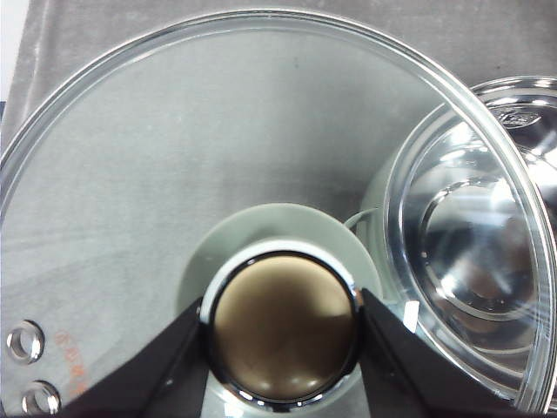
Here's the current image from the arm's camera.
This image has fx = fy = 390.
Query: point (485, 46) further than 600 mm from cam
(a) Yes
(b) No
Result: (b) No
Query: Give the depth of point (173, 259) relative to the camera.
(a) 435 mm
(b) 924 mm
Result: (a) 435 mm
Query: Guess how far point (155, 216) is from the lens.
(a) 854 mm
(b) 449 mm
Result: (b) 449 mm
